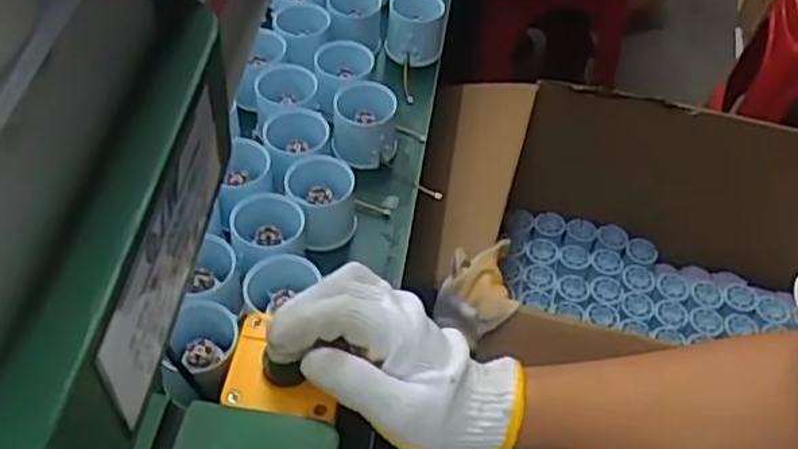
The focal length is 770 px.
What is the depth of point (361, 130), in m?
0.622
